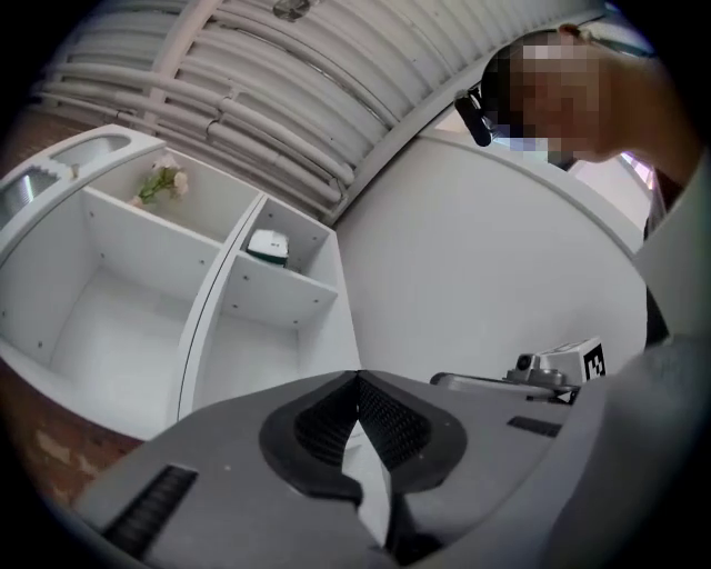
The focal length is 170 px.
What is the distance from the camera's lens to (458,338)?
0.49m

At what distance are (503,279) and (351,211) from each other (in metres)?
1.22

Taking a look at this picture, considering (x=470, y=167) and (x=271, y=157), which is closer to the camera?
(x=470, y=167)

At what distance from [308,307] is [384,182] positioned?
1.13 metres

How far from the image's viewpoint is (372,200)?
1177 millimetres

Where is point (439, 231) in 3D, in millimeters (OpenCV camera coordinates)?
(362, -229, 678)

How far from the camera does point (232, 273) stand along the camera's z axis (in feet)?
1.04

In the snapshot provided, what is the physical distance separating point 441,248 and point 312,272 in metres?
0.53

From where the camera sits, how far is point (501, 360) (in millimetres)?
366

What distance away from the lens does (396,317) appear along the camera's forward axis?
27.42 inches

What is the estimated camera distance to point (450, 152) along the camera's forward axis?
758 mm

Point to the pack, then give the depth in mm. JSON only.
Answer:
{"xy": [269, 247], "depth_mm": 329}

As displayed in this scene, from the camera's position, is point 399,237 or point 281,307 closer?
point 281,307

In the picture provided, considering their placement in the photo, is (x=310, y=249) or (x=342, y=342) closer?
(x=342, y=342)

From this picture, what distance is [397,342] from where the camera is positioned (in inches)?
25.54

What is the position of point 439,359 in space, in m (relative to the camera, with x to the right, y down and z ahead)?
(0.277, 0.255, 0.505)

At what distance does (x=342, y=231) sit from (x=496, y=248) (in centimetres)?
109.9

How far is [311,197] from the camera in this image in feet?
3.65
